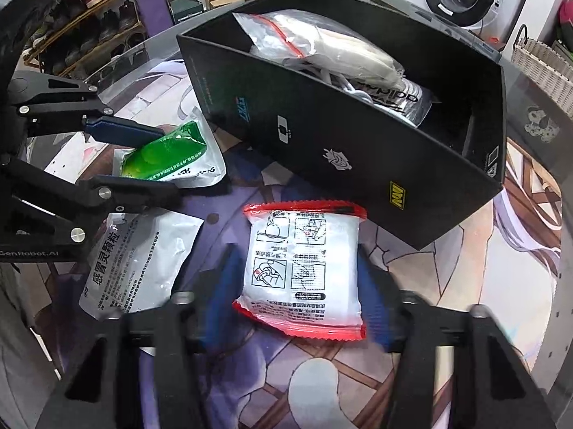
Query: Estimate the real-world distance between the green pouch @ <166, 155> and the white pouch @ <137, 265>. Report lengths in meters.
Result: 0.072 m or so.
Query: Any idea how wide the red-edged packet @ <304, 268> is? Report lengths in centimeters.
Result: It measures about 4.9 cm.
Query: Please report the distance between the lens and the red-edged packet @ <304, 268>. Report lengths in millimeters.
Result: About 101 mm.
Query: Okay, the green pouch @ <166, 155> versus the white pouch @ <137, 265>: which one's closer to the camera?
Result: The nearer one is the white pouch.
